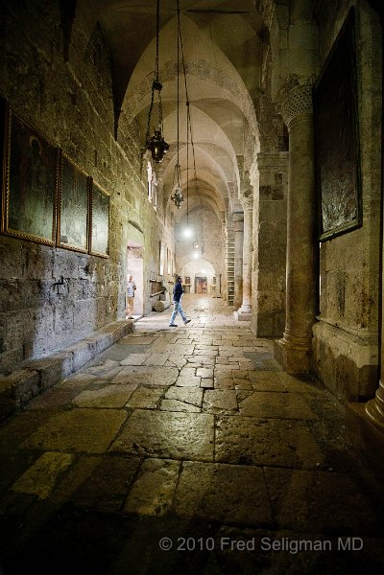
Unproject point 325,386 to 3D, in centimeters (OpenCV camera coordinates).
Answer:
(156, 116, 301)

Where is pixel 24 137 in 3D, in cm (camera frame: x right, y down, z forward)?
(-193, -173, 298)

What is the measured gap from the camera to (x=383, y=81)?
225 cm

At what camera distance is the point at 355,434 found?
1918mm

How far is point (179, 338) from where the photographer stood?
5652 millimetres

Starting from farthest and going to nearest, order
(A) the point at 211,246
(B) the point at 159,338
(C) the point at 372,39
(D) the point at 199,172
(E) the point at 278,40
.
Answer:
(A) the point at 211,246
(D) the point at 199,172
(B) the point at 159,338
(E) the point at 278,40
(C) the point at 372,39

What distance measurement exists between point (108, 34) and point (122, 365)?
6642mm

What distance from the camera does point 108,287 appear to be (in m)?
5.73

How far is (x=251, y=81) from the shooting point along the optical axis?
5.81 metres

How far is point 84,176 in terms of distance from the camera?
4480 mm

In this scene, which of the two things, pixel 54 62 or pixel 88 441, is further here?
pixel 54 62

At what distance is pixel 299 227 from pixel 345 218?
938 millimetres

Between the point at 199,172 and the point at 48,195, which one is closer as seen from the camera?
the point at 48,195

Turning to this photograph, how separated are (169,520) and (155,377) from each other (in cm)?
205

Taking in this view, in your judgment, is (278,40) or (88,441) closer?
(88,441)

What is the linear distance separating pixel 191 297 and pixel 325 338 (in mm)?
16778

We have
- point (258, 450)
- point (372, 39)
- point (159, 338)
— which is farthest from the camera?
point (159, 338)

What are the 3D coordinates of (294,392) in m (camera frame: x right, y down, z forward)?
(1.15, 1.19, 2.91)

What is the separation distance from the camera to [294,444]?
1.98 metres

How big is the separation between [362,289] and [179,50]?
22.1ft

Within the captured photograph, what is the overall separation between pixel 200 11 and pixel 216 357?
6735 mm

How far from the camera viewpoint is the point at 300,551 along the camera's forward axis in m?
1.21

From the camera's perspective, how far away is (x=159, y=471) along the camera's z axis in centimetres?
168
